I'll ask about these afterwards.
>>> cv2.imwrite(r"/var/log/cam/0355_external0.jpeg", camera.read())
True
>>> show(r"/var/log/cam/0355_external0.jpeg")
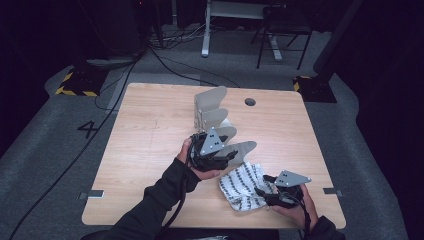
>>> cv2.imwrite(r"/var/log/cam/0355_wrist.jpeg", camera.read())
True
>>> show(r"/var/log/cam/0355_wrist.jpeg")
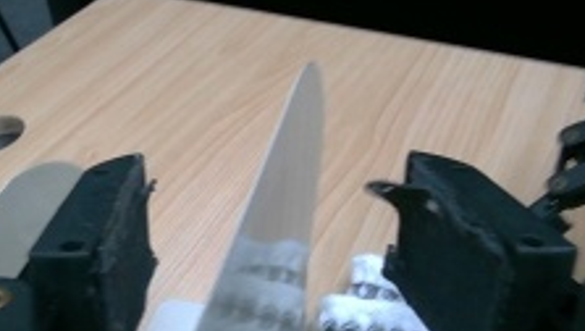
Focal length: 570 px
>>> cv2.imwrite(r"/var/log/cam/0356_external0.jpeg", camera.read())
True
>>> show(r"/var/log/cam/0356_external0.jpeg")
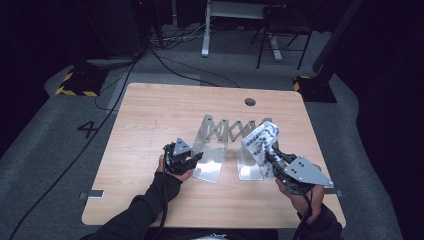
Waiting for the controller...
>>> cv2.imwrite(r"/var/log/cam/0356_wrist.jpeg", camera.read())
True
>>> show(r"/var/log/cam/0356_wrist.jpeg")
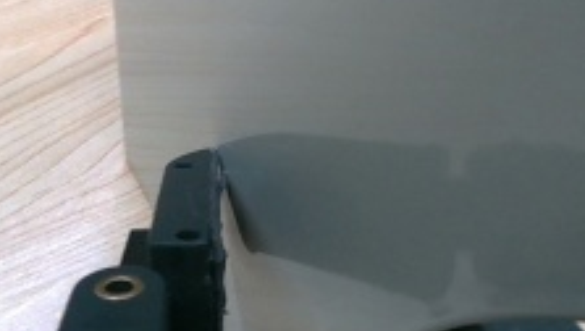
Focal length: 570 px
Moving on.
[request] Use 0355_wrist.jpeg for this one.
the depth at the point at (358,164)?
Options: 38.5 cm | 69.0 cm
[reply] 38.5 cm
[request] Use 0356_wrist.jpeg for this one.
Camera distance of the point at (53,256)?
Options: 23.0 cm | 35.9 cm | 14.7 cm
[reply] 14.7 cm
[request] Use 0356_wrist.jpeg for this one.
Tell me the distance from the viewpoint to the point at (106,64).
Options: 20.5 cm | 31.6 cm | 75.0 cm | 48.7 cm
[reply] 20.5 cm
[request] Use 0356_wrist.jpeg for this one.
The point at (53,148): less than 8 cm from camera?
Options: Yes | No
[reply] No
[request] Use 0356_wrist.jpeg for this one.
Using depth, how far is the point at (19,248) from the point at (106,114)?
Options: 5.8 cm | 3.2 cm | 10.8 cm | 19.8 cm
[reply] 5.8 cm
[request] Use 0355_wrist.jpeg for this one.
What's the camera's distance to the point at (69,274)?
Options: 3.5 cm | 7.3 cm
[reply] 7.3 cm
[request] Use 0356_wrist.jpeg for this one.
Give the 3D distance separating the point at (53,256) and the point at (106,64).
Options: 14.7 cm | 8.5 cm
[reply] 8.5 cm
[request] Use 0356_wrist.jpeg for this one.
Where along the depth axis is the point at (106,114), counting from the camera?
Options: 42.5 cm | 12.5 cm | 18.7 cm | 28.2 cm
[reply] 18.7 cm
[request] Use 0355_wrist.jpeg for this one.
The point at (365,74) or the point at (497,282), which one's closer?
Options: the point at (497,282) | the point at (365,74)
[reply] the point at (497,282)
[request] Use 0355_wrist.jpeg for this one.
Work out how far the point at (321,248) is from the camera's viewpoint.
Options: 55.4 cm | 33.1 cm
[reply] 33.1 cm
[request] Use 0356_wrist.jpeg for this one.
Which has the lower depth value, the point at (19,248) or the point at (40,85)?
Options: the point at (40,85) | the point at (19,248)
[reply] the point at (19,248)
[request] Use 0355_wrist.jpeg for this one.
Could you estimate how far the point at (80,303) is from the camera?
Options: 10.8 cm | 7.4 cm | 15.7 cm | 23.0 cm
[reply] 7.4 cm
